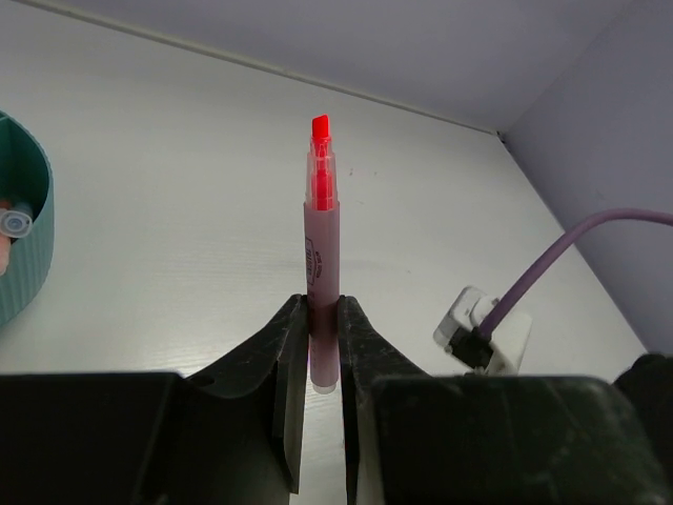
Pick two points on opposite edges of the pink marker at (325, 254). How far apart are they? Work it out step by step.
Actual size ≈ 1.0 cm
Endpoints: (306, 254), (339, 254)
Size in the image = 339 − 306 = 33 px
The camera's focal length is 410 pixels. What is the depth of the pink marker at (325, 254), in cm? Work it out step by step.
Distance = focal length × actual size ÷ size in the image = 410 × 1.0 ÷ 33 = 12.4 cm
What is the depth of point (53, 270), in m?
0.294
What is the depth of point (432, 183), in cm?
62.5
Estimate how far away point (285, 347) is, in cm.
9.4
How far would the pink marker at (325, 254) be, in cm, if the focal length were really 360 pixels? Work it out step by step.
Distance = focal length × actual size ÷ size in the image = 360 × 1.0 ÷ 33 = 10.9 cm
